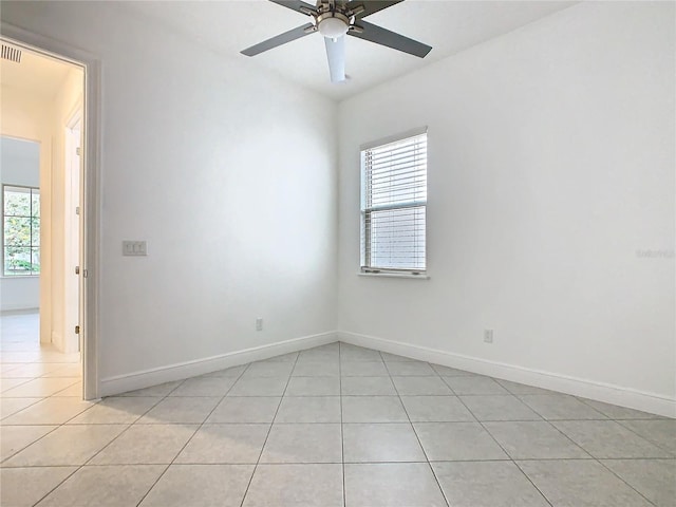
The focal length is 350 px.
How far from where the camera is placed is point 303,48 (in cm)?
315

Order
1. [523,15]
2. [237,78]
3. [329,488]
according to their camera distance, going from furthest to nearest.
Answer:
[237,78] → [523,15] → [329,488]

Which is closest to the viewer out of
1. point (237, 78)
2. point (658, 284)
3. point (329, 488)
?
point (329, 488)

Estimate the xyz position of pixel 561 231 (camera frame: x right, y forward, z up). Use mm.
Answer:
(1701, 2678, 165)

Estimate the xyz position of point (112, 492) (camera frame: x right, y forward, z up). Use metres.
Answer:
(-0.97, 1.52, -1.03)

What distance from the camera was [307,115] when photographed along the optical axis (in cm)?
400

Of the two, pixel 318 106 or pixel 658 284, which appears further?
pixel 318 106

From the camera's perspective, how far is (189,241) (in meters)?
3.02

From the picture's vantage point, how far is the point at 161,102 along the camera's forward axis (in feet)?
9.33

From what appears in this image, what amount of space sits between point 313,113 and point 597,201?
2.91 m

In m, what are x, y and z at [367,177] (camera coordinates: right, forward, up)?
(0.34, 4.07, 0.87)

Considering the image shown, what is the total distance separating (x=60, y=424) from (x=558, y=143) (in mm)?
3894

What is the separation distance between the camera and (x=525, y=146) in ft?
9.37

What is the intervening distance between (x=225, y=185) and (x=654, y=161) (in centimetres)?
326

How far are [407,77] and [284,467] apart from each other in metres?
3.58

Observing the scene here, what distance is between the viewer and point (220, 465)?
1723 millimetres

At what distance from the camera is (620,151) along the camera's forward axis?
2424 millimetres

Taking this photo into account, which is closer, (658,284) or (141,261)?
(658,284)

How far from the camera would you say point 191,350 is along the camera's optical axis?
3037 millimetres

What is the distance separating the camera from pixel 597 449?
1879mm

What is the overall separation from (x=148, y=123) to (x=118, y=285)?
1288 millimetres

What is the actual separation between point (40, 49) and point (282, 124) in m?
1.98

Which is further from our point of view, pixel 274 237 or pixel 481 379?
pixel 274 237
